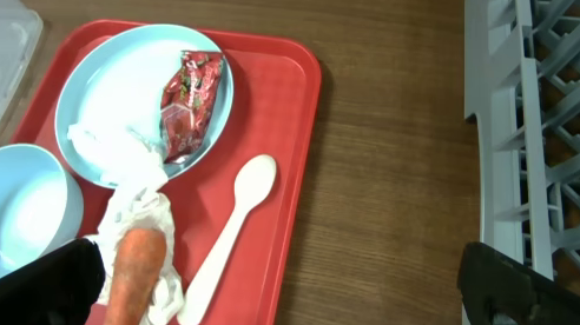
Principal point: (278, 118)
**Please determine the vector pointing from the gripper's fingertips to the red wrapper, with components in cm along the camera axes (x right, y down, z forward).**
(-8.6, -5.6, 28.2)

